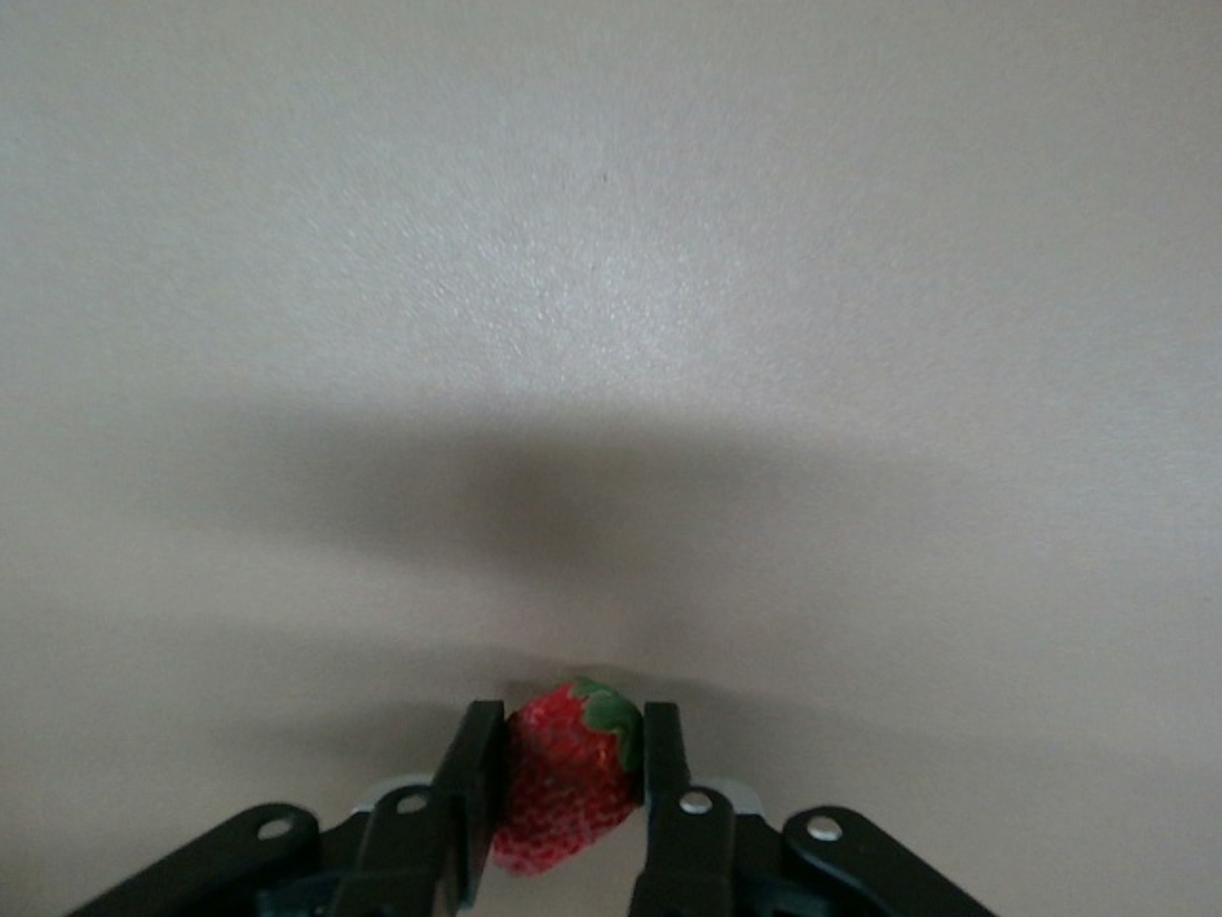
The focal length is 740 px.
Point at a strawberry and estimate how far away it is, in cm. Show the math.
Position in the image: (562, 780)
Endpoints: (563, 861), (585, 683)
Apparent size = √((585 − 563)² + (861 − 683)²) = 179 px
Physical size ≈ 3.5 cm
Depth = focal length × physical size ÷ apparent size = 740 × 3.5 ÷ 179 = 14.5 cm
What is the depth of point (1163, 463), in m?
0.17
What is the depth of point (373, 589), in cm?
16.3
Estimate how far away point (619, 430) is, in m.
0.16
